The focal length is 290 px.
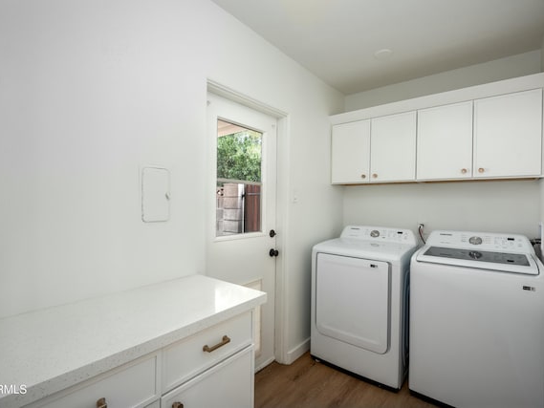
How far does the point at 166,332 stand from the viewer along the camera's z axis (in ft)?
2.99

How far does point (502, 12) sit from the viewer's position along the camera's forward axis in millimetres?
1831

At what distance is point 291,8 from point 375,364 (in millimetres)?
2490

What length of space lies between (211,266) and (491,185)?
2.32 metres

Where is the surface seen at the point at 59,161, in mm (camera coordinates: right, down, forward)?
(-835, -165, 1109)

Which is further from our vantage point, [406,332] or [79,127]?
[406,332]

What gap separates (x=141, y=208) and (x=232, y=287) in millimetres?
579

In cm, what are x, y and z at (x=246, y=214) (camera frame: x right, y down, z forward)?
(-20, 8, 216)

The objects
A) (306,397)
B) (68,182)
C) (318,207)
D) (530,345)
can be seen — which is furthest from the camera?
(318,207)

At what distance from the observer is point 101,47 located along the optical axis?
123 centimetres

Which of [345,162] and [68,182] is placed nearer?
[68,182]

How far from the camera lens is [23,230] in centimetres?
102

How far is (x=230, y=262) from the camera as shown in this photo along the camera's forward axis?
201 cm

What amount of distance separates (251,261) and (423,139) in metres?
1.70

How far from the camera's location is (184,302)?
1.19 meters

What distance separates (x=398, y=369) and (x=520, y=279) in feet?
3.22

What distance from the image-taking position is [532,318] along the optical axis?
1662 millimetres

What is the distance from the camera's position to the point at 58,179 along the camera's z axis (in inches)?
43.5

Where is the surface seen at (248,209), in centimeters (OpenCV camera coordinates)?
(-18, 4, 217)

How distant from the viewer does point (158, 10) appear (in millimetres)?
1436

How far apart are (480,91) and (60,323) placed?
9.31 feet

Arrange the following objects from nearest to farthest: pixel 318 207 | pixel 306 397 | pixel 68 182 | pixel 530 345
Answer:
pixel 68 182
pixel 530 345
pixel 306 397
pixel 318 207

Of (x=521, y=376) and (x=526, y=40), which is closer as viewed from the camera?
(x=521, y=376)
